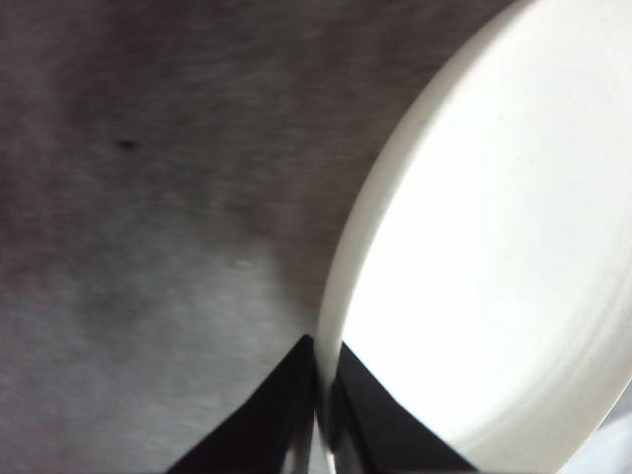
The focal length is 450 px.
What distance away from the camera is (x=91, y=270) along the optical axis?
0.398 feet

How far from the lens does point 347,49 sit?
12.7cm

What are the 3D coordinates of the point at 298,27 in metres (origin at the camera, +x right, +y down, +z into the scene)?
(-0.005, -0.054, 0.118)

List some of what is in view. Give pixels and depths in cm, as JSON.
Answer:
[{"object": "white plate", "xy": [494, 260], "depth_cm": 15.3}]

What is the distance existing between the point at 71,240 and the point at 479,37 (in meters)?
0.105

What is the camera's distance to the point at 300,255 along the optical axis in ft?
0.496

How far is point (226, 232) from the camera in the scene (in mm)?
135

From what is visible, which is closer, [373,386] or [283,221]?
[373,386]

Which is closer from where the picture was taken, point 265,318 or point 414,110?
point 414,110

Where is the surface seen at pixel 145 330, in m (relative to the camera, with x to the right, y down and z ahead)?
(-0.051, 0.028, 0.137)

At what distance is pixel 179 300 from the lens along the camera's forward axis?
137 mm

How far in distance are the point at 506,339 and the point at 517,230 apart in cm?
5.1

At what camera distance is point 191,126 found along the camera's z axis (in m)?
0.117

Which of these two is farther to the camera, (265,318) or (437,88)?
(265,318)

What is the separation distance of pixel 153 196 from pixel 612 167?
0.161 meters

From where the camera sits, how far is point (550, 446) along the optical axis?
202 millimetres

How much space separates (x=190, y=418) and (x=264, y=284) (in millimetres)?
56

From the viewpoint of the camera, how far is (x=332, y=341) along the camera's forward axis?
9.1 cm
